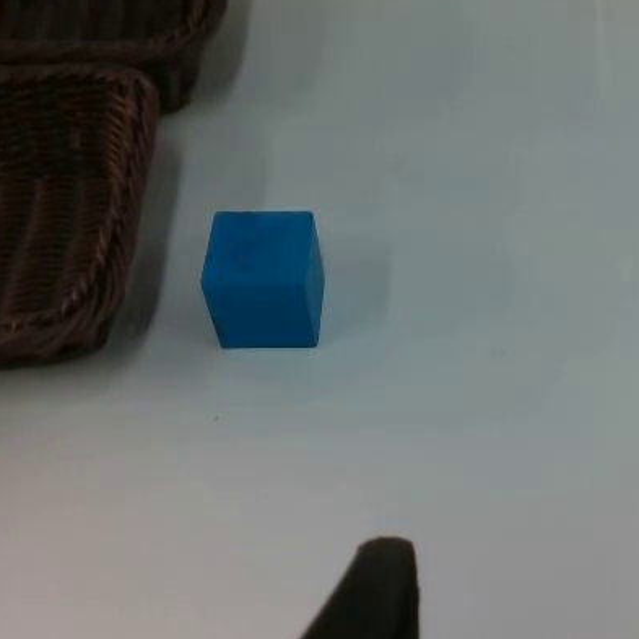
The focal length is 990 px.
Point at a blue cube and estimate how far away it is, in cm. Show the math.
Position in the image: (262, 267)
Opposite edges: (263, 212), (263, 347)
Size in pixels = 347 - 212 = 135 px
Real size ≈ 6.7 cm
Distance from the camera = focal length · real size / size in pixels = 990 · 6.7 / 135 = 49.1 cm
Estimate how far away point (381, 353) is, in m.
0.498
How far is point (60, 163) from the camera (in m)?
0.564
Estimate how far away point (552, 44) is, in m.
0.666
